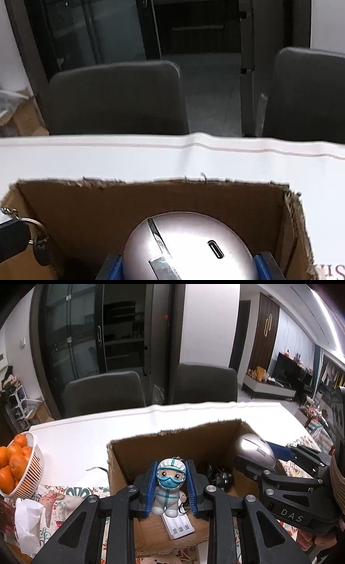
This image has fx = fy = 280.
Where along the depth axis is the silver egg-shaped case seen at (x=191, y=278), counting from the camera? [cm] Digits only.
8.6
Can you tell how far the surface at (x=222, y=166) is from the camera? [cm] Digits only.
42.3
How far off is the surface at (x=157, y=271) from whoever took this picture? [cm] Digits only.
9.0
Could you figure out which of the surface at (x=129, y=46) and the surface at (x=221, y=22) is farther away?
surface at (x=221, y=22)
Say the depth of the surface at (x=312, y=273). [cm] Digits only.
11.3
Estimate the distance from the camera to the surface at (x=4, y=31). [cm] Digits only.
137.6
